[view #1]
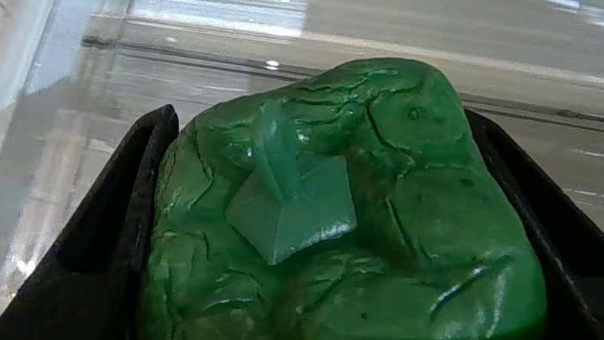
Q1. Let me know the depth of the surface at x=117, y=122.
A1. Roughly 34.4 centimetres.

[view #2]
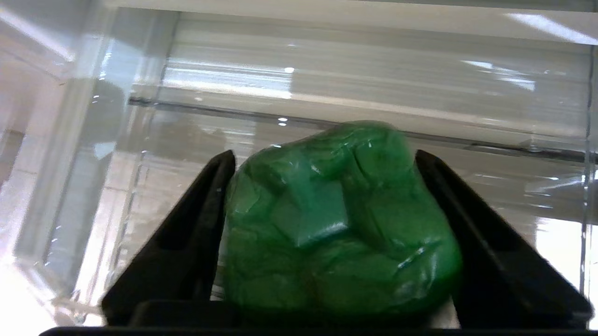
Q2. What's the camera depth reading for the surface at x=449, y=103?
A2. Roughly 24.1 centimetres.

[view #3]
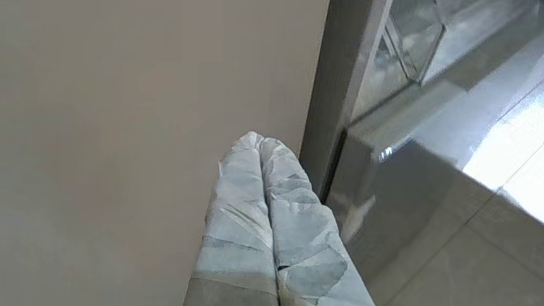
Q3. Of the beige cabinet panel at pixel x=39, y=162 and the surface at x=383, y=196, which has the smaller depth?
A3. The beige cabinet panel at pixel x=39, y=162.

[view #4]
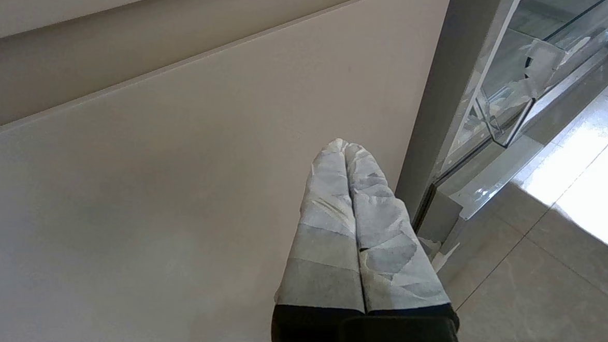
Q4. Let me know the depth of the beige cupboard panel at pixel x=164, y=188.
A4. Roughly 17.9 centimetres.

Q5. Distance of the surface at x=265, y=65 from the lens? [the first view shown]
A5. Roughly 35.0 centimetres.

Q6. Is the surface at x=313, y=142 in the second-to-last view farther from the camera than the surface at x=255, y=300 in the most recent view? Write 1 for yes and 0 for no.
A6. 1

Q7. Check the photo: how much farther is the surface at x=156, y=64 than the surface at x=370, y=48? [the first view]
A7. Roughly 6.1 centimetres.

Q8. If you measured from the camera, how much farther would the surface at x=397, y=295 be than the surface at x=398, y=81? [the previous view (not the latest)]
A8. Roughly 61.1 centimetres.

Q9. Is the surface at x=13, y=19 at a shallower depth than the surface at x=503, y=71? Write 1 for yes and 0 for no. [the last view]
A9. 1

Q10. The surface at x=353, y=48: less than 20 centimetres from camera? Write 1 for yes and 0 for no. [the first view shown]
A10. 0

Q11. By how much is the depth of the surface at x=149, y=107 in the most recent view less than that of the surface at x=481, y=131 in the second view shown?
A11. 9.3 centimetres.

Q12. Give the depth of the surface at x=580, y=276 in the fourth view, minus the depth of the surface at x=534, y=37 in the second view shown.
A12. 90.8 centimetres.

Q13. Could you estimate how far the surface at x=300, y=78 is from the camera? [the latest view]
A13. Roughly 19.5 centimetres.

